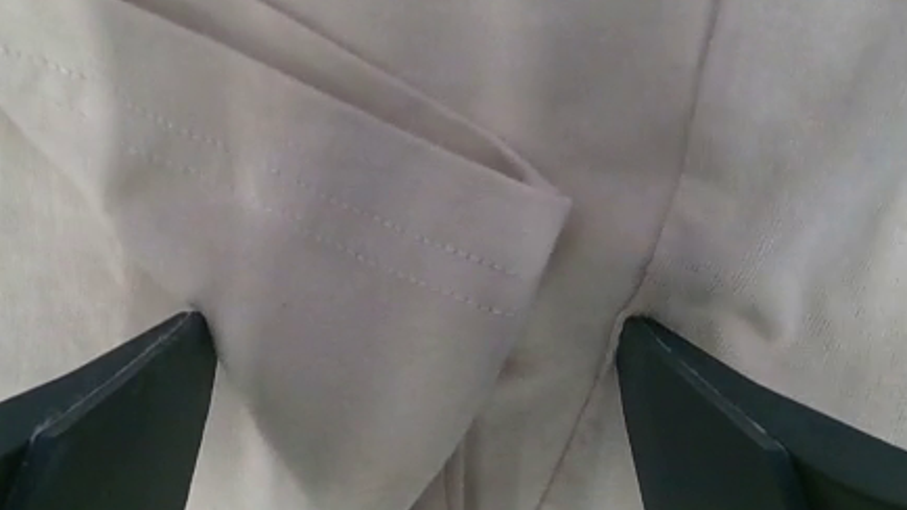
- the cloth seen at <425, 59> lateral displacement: Right 0.3 cm.
